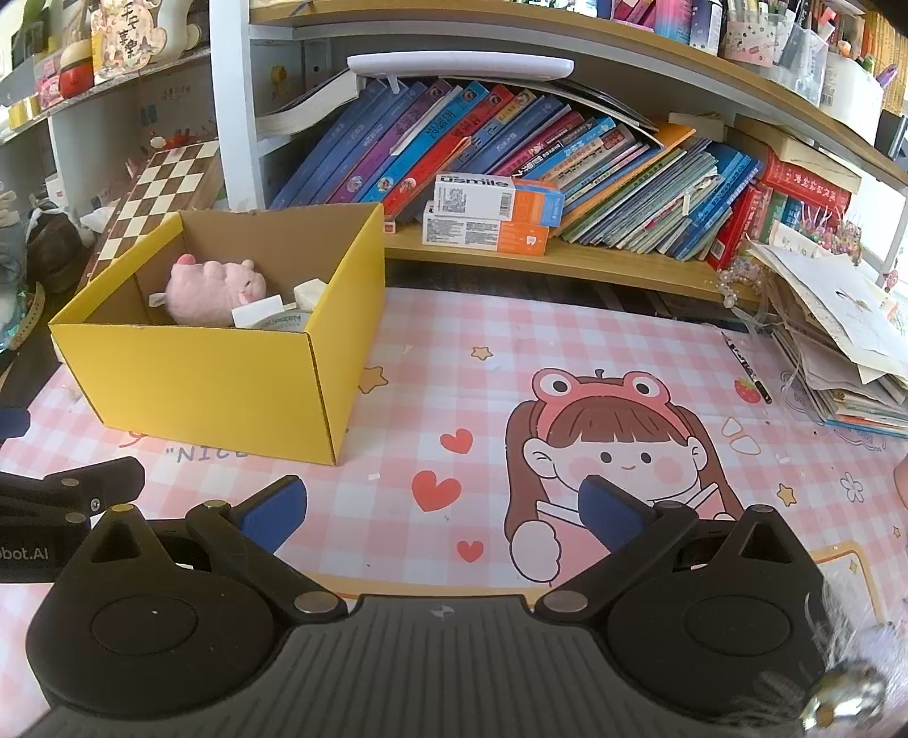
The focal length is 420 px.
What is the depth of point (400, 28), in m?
0.380
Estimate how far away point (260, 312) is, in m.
0.372
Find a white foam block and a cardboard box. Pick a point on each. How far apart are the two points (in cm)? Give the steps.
White foam block: pixel (250, 313), depth ≈ 36.9 cm
Cardboard box: pixel (487, 234), depth ≈ 46.5 cm
Gap across the image ≈ 25.5 cm
Depth gap = 46.5 - 36.9 = 9.6 cm
Distance = √(gap across the image² + depth gap²) = √(25.5² + 9.6²) = 27.2 cm
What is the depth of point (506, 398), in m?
0.359
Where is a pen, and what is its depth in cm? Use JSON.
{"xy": [761, 388], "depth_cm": 38.3}
